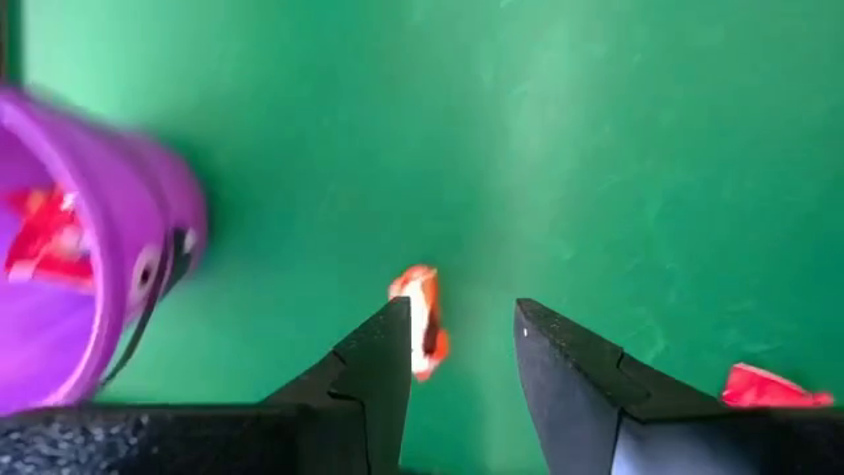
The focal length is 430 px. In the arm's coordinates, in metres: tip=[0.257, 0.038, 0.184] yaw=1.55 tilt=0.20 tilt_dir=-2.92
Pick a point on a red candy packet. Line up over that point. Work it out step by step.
Red candy packet: at (48, 256)
Going straight down, the gripper lands at: (455, 227)
Error right in the picture ~ -0.234 m
Error up in the picture ~ -0.008 m
Picture right, in the arm's axes = (cos(yaw), sin(yaw)) = (cos(1.55), sin(1.55)) = (0.021, 1.000)
Picture up, in the arm's axes = (-sin(yaw), cos(yaw)) = (-1.000, 0.021)
Move = error right * picture right + error up * picture up = -0.234 * (0.021, 1.000) + (-0.008) * (-1.000, 0.021) = (0.003, -0.234) m
Goal = tip + move = (0.257, 0.038) + (0.003, -0.234) = (0.260, -0.196) m
Length of the move = sqrt(0.003**2 + (-0.234)**2) = 0.234 m
Lined up before the move (within 0.02 m)? 0.234 >= 0.02, so no
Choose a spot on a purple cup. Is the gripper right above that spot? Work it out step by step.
Purple cup: at (133, 185)
Going straight down, the gripper lands at: (455, 227)
Error right in the picture ~ -0.150 m
Error up in the picture ~ 0.033 m
Picture right, in the arm's axes = (cos(yaw), sin(yaw)) = (cos(1.55), sin(1.55)) = (0.021, 1.000)
Picture up, in the arm's axes = (-sin(yaw), cos(yaw)) = (-1.000, 0.021)
Move = error right * picture right + error up * picture up = -0.150 * (0.021, 1.000) + 0.033 * (-1.000, 0.021) = (-0.036, -0.149) m
Goal = tip + move = (0.257, 0.038) + (-0.036, -0.149) = (0.221, -0.111) m
Length of the move = sqrt((-0.036)**2 + (-0.149)**2) = 0.153 m
Lined up (within 0.02 m)? 0.153 >= 0.02, so no
